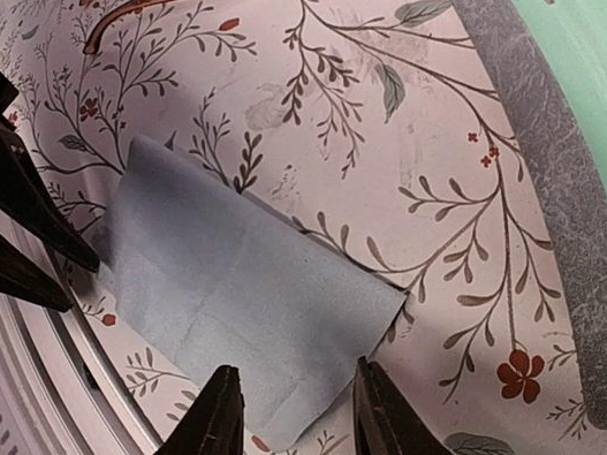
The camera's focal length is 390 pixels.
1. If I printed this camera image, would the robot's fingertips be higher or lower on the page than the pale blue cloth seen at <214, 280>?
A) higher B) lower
B
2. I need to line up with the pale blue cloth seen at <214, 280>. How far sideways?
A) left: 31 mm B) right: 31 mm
A
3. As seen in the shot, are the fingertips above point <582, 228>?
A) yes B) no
B
